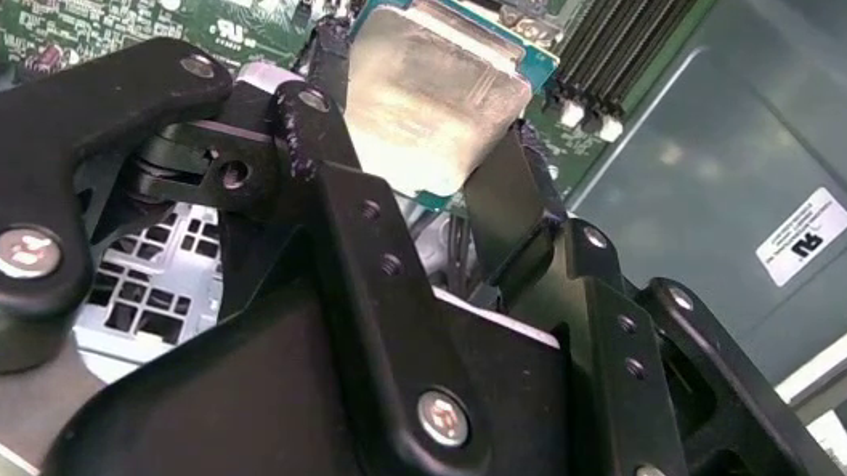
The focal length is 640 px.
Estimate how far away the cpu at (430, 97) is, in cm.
15.2
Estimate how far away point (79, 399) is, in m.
0.06
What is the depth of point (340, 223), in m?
0.08
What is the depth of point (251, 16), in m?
0.27
